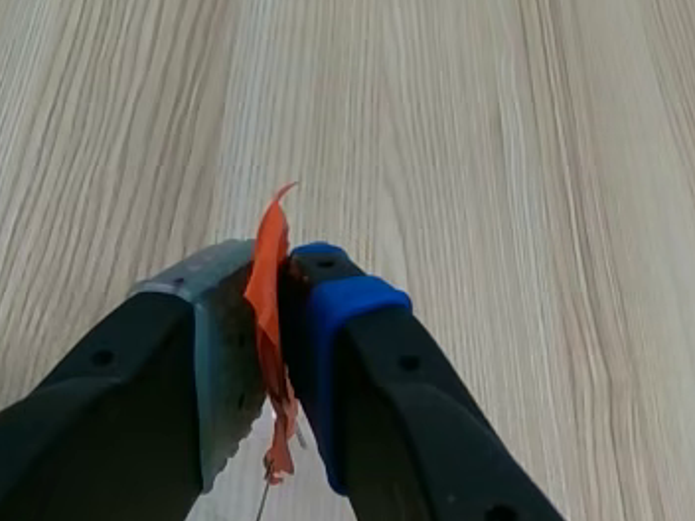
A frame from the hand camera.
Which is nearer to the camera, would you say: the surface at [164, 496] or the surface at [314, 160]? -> the surface at [164, 496]
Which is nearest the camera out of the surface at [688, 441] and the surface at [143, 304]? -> the surface at [143, 304]
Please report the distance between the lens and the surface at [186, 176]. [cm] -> roughly 33.8 cm
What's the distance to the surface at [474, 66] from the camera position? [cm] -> roughly 41.8 cm
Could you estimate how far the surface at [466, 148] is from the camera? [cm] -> roughly 38.7 cm
